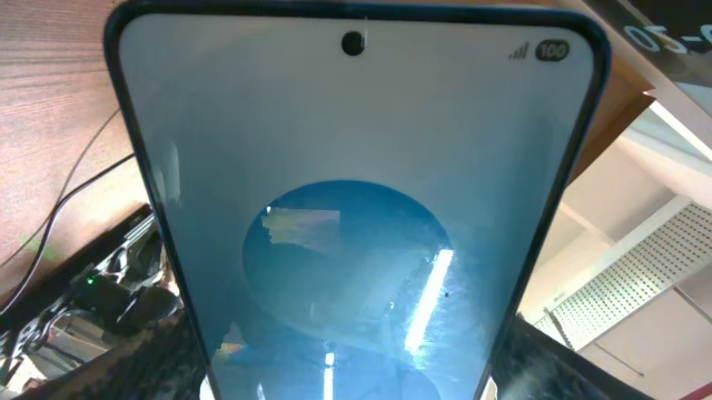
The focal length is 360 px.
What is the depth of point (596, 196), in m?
2.31
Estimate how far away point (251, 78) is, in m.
0.06
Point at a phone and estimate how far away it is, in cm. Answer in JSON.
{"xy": [357, 131], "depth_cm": 6.0}
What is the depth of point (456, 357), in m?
0.09
